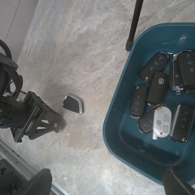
open gripper how much for the fobs @ column 157, row 87? Roughly is fine.
34 mm
Can you measure the storage box @ column 117, row 97 to the fobs @ column 157, row 87? Roughly is fine.
86 mm
Let me know the depth of the fobs @ column 157, row 87. Roughly is fine.
245 mm
